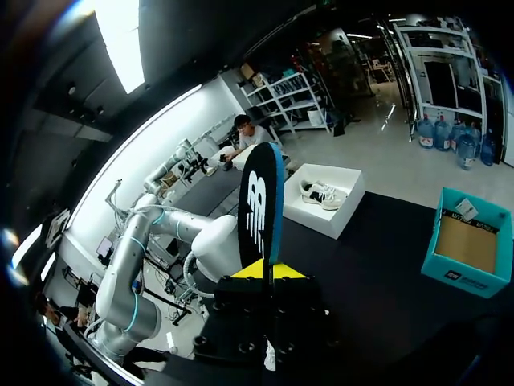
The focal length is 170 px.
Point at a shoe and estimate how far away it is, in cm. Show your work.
Pixel: (320, 193)
Edges: (318, 204), (325, 184)
Apparent size = sqrt((325 - 318)^2 + (204 - 184)^2) = 21 px
Actual size: about 10.7 cm
Depth = focal length * actual size / apparent size = 170 * 10.7 / 21 = 86.6 cm
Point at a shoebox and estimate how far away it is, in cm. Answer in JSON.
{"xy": [329, 223], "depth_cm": 60.4}
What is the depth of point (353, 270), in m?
0.533
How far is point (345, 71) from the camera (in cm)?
381.5
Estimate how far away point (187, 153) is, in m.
1.408
